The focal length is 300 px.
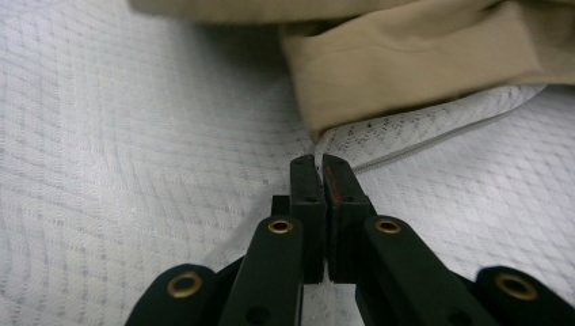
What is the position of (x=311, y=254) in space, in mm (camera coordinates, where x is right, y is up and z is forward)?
(6, -25, 79)

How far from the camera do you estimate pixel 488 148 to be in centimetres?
15.0

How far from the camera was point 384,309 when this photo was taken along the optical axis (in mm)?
64

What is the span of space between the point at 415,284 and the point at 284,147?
8.8cm

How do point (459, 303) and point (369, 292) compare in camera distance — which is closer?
point (459, 303)

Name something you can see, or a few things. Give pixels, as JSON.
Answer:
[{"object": "white mesh bag", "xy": [440, 177]}]

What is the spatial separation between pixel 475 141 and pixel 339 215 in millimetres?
115

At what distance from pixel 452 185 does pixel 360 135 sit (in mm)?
53

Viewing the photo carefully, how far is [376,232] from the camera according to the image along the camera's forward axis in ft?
0.22

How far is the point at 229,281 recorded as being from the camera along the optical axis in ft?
0.21

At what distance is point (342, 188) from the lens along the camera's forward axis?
8.4 cm

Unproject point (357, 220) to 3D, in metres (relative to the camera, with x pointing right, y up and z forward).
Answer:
(0.018, -0.015, 0.076)

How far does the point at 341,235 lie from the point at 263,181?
5.2cm

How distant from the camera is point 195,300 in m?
0.05

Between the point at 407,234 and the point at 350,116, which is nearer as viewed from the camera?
the point at 407,234

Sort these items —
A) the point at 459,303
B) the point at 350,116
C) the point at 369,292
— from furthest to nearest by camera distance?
the point at 350,116, the point at 369,292, the point at 459,303

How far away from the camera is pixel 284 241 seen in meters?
0.07

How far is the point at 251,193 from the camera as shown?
0.390 ft
